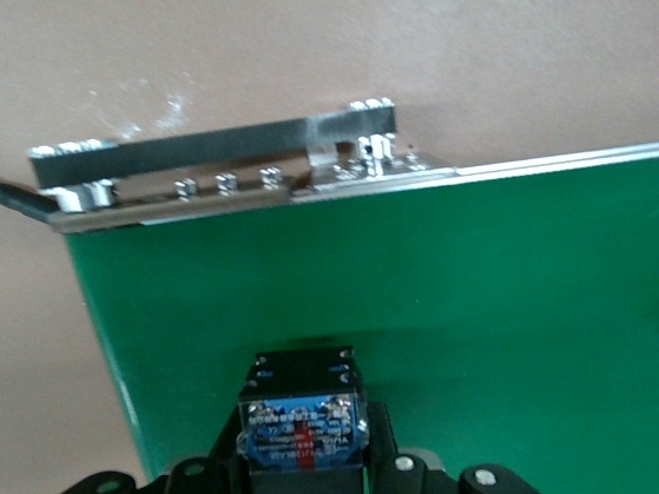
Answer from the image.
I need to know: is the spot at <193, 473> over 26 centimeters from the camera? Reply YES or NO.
NO
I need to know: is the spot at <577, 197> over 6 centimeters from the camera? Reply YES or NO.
YES
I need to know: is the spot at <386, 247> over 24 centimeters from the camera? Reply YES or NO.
NO
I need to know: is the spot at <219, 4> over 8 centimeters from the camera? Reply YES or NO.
YES
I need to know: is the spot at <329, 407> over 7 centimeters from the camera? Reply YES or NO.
YES
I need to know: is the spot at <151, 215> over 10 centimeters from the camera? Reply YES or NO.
YES
